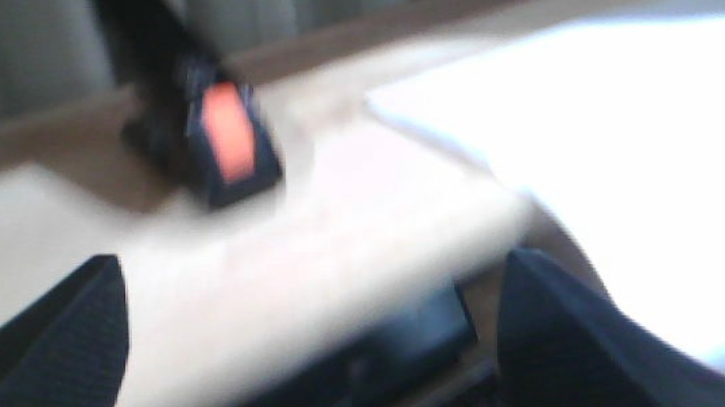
Q: If this photo were flipped top-to-bottom, on which side of centre would the paper located at 621,113 be: right or left?
A: right
Q: To set a sponge in the opposite half of the image from the black stapler located at 200,127, should the robot put it in the right or left half?
A: right
